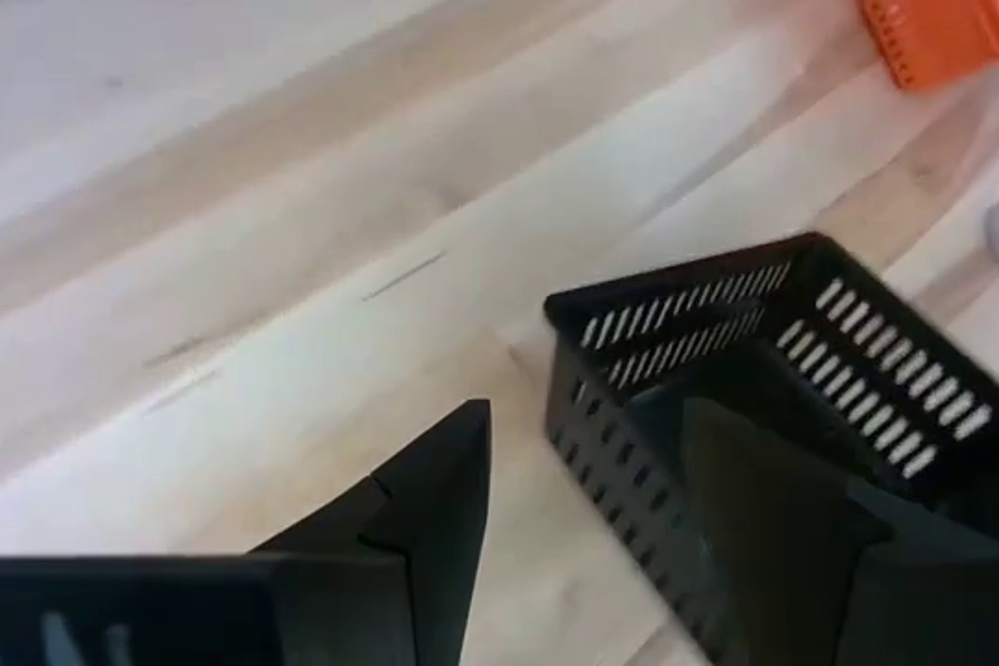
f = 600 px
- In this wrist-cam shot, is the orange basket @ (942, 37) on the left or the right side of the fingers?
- right
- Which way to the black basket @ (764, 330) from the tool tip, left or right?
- right
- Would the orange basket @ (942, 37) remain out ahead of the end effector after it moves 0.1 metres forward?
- yes
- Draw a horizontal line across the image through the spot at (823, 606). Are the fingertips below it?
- no
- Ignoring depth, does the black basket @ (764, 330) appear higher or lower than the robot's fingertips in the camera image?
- higher
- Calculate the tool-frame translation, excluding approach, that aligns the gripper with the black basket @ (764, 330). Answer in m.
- right by 0.086 metres, then down by 0.038 metres
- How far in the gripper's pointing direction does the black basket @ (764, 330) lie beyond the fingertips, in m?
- 0.154 metres
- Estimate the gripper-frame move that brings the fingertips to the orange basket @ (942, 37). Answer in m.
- right by 0.183 metres, then up by 0.088 metres, then forward by 0.228 metres
